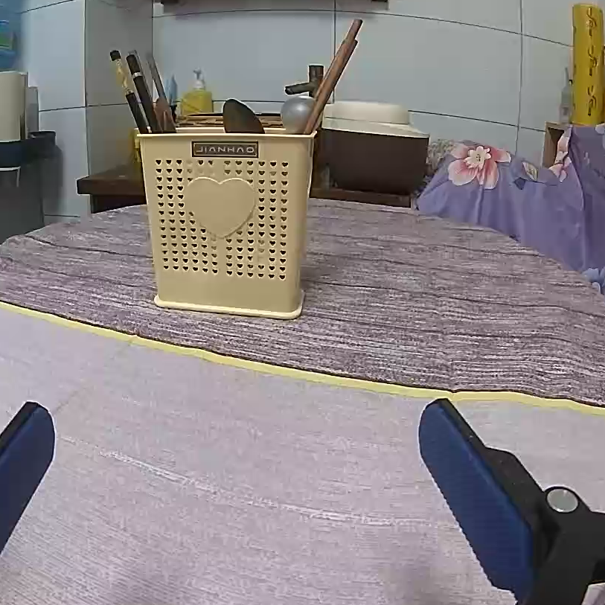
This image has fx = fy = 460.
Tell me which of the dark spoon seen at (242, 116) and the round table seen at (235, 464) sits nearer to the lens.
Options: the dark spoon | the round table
the round table
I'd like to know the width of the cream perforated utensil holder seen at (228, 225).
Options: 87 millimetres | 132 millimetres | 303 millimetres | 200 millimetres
132 millimetres
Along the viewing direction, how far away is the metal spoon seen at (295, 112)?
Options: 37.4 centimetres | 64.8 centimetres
37.4 centimetres
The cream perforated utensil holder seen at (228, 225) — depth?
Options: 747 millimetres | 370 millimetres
370 millimetres
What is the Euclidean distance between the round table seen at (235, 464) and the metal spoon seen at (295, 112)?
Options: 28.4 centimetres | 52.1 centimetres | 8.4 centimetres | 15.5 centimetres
28.4 centimetres
